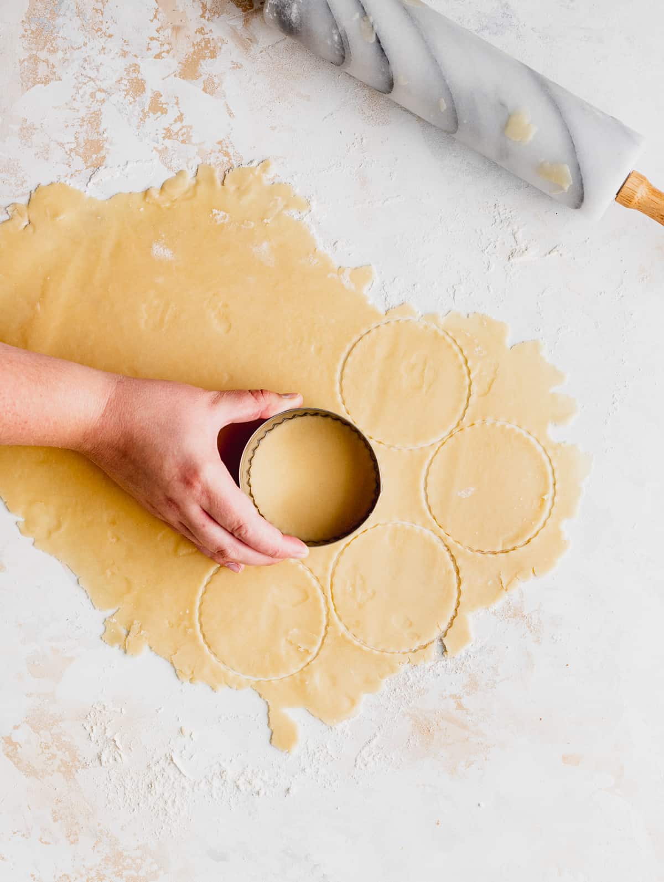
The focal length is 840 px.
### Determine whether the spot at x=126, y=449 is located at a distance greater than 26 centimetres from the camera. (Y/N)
Y

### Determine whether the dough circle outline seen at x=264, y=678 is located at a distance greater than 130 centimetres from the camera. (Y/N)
N

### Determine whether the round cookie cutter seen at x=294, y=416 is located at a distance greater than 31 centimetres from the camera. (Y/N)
Y

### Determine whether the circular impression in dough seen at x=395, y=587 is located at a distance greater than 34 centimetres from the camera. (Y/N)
Y

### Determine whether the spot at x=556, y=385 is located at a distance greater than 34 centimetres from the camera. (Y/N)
Y

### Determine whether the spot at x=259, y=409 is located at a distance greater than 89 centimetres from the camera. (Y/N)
N

